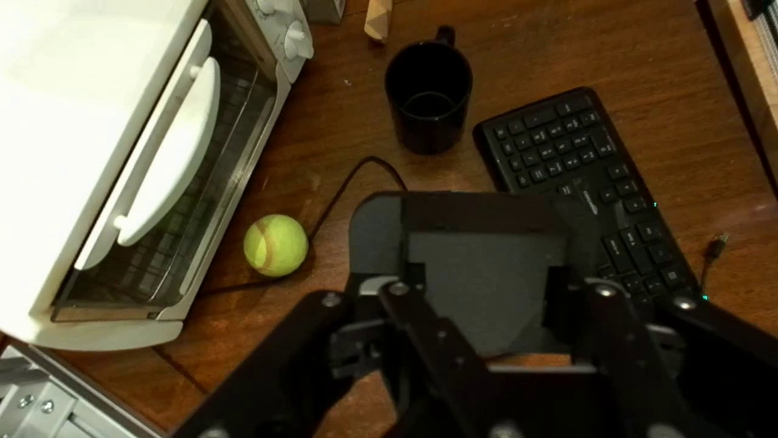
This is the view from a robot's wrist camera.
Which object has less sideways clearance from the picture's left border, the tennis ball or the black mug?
the tennis ball
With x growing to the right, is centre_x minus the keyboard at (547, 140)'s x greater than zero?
no
